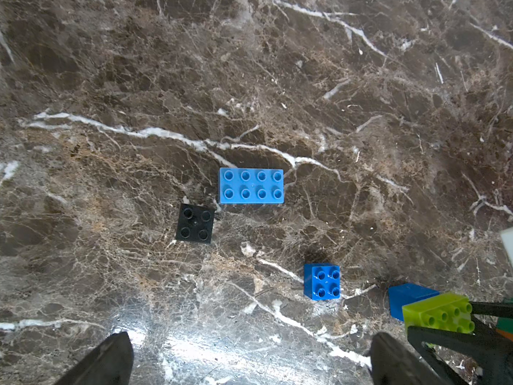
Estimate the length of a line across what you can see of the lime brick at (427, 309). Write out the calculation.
Actual size: about 6.7 cm
Edges: (402, 308), (470, 313)
Apparent size = sqrt((470 - 402)^2 + (313 - 308)^2) = 68 px
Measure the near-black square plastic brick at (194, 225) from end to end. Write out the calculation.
Actual size: about 3.0 cm
Edges: (192, 241), (197, 206)
Apparent size = sqrt((197 - 192)^2 + (241 - 206)^2) = 35 px
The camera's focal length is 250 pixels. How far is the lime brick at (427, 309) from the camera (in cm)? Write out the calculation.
Depth = focal length * actual size / apparent size = 250 * 6.7 / 68 = 24.6 cm
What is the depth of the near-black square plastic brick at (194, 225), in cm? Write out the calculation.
Depth = focal length * actual size / apparent size = 250 * 3.0 / 35 = 21.4 cm
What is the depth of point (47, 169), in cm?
21.6
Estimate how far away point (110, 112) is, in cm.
22.9
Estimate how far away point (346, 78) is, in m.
0.289
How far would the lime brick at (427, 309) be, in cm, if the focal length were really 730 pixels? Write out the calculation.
Depth = focal length * actual size / apparent size = 730 * 6.7 / 68 = 71.9 cm
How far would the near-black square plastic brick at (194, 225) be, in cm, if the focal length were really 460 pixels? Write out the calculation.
Depth = focal length * actual size / apparent size = 460 * 3.0 / 35 = 39.4 cm
